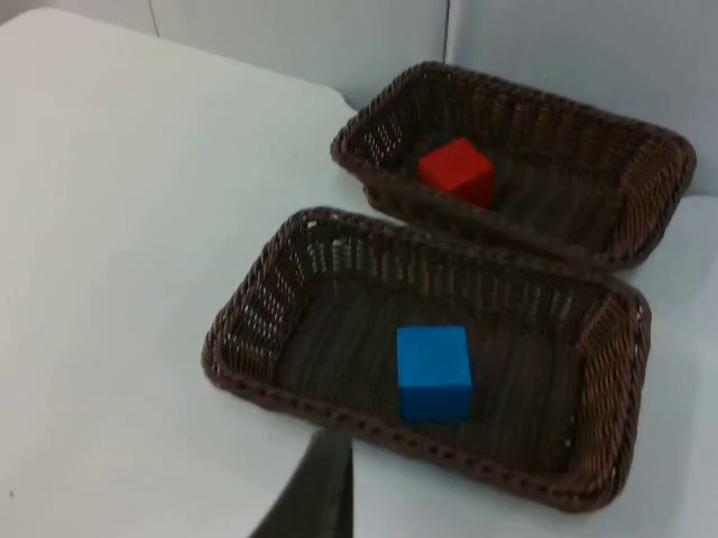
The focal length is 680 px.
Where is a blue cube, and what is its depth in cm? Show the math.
Location: (434, 372)
Edge pixels: (434, 325), (434, 421)
Span in the image = 421 - 325 = 96 px
Real span ≈ 7.0 cm
Depth = focal length * real span / span in the image = 680 * 7.0 / 96 = 49.6 cm
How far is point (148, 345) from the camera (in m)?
0.57
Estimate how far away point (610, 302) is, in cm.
51.1
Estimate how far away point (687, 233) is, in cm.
63.5
